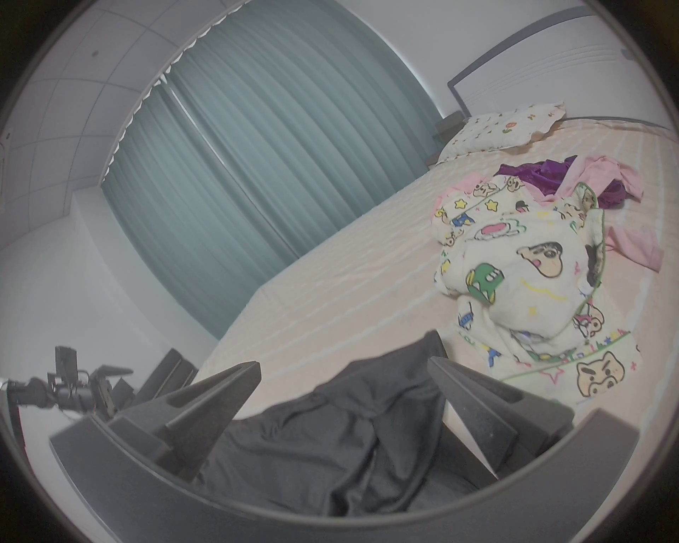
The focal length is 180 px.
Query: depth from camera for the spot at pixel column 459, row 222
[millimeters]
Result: The depth is 259 millimeters.
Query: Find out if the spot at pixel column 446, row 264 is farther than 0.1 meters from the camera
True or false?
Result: true
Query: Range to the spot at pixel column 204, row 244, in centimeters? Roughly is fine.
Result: Roughly 153 centimeters.
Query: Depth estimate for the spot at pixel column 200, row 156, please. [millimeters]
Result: About 1191 millimeters from the camera.
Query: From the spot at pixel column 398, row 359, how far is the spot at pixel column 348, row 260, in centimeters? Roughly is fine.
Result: Around 45 centimeters, point to point.
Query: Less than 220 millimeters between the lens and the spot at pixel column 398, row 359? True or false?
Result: true
